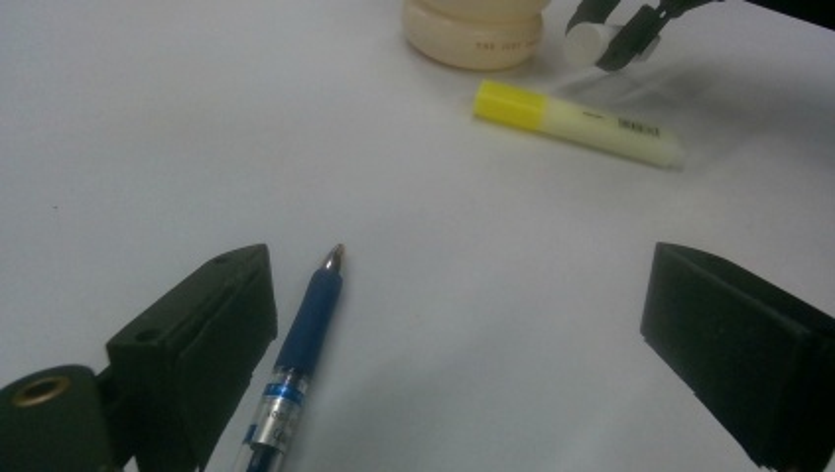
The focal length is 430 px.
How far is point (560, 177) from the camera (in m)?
0.226
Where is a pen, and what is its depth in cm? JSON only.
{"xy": [270, 429], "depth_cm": 11.7}
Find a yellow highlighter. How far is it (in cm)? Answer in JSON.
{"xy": [509, 105], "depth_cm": 24.4}
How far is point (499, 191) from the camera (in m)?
0.212
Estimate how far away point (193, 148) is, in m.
0.210
